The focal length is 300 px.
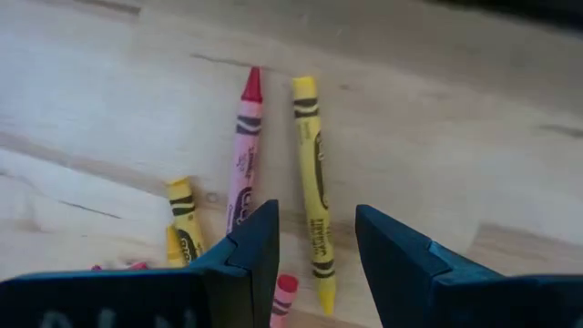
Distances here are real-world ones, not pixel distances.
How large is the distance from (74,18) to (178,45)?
0.146 ft

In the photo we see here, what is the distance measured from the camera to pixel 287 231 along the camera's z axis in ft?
0.397

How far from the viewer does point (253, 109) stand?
0.359 ft

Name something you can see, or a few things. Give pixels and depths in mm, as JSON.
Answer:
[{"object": "yellow crayon", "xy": [312, 173], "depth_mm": 111}]

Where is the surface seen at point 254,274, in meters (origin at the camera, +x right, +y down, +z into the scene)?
(-0.009, 0.024, 0.064)

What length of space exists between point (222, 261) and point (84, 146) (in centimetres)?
10.0

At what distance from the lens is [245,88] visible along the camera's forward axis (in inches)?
4.33

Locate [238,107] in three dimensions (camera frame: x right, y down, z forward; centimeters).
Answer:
(-2.3, -2.2, 11.4)

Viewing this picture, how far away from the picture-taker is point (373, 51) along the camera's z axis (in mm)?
106

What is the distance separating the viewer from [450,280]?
5.8 centimetres

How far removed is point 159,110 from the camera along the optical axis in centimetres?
11.8

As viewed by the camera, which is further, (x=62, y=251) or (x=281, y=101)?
(x=62, y=251)

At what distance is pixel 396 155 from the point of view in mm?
111

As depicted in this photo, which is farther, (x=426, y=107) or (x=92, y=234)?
(x=92, y=234)

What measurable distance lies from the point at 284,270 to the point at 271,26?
0.096m

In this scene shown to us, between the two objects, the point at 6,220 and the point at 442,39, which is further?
the point at 6,220

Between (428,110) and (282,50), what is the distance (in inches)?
2.28

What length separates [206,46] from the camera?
11.2 cm
